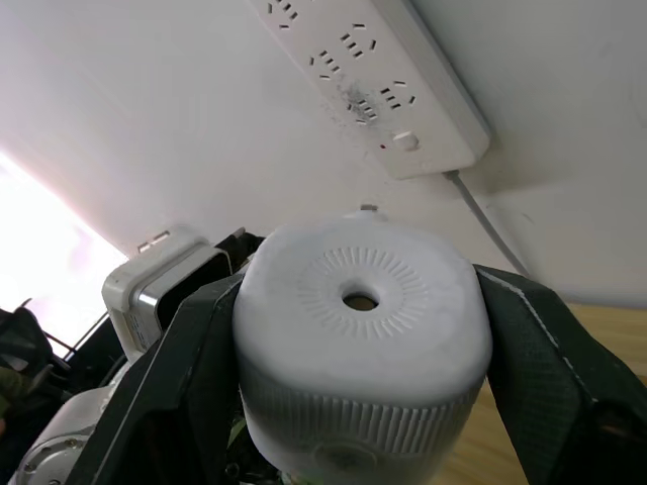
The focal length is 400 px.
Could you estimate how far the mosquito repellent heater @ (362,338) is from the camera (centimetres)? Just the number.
7.7
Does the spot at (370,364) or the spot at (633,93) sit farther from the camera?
spot at (633,93)
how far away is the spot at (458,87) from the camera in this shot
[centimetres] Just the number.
26.1
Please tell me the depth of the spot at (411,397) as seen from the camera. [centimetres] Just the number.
6.9
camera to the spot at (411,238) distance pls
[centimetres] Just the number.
10.2
